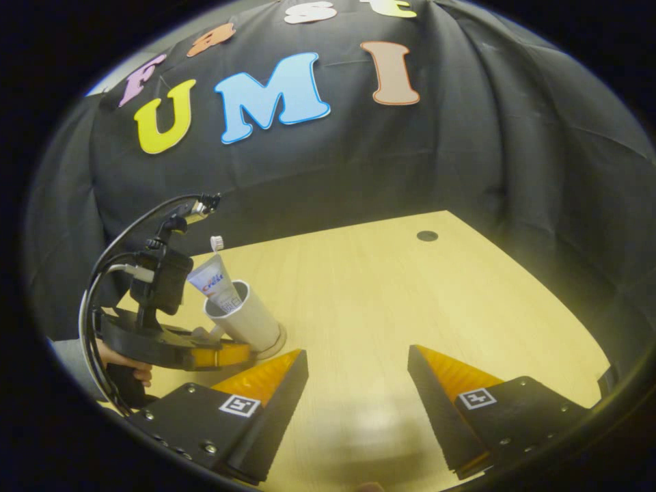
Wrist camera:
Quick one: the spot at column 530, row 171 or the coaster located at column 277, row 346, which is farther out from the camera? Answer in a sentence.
The spot at column 530, row 171 sits farther back.
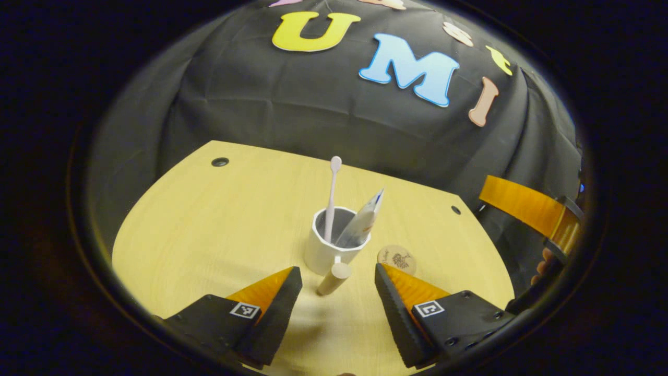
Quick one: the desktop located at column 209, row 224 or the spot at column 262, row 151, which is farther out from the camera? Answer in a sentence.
The spot at column 262, row 151 sits farther back.
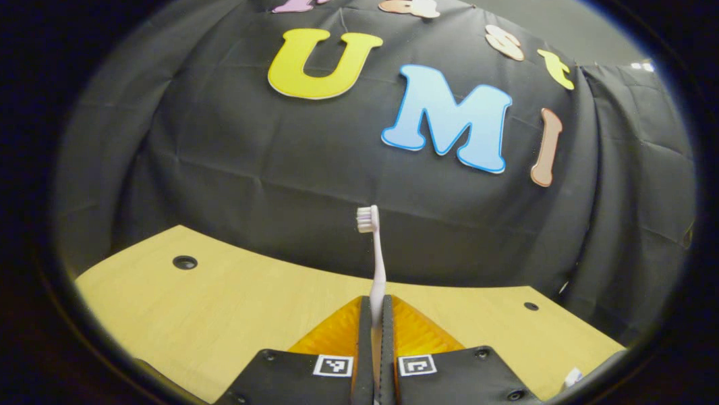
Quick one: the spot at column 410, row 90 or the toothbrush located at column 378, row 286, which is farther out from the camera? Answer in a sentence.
The spot at column 410, row 90 sits farther back.
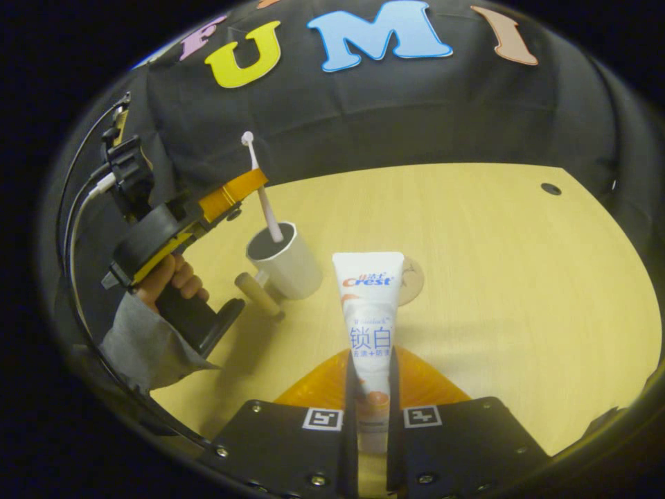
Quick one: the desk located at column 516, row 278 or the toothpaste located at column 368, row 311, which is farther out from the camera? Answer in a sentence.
The desk sits farther back.
